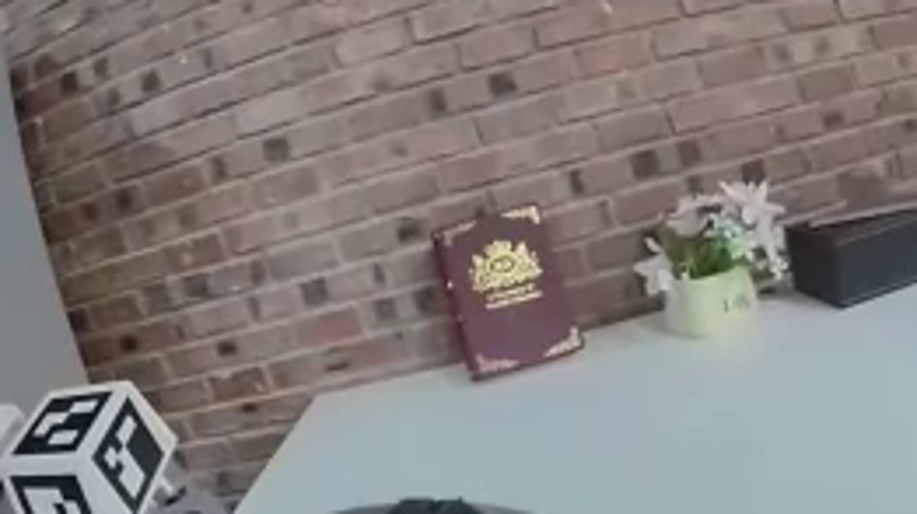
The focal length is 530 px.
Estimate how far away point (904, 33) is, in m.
0.724
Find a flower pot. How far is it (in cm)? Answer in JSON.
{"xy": [701, 305], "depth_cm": 63.3}
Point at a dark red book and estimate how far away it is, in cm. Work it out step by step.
Pixel: (502, 274)
Edges: (484, 215), (529, 365)
Apparent size = √((529 - 484)² + (365 - 215)²) = 157 px
True size ≈ 22.2 cm
Depth = focal length · true size / apparent size = 530 · 22.2 / 157 = 74.9 cm
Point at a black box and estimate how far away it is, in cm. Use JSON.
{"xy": [852, 257], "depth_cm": 55.5}
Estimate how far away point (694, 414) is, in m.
0.478
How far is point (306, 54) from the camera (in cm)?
78.9
